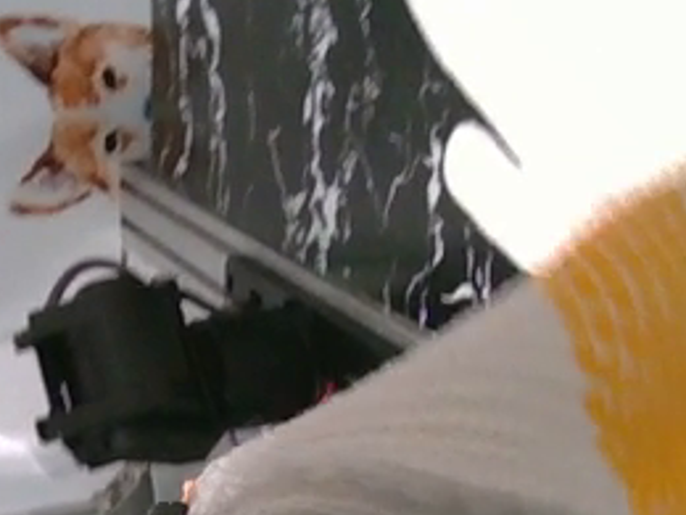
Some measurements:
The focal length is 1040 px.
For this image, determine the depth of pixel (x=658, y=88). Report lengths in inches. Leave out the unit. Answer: 13.4
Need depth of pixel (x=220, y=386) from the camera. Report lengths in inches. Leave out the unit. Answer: 20.1
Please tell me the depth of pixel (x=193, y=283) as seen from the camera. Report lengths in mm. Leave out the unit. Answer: 711
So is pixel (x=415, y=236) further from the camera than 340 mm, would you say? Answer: Yes.
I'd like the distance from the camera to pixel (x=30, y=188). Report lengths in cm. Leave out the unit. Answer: 78.0
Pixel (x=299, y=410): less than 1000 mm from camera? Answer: Yes.
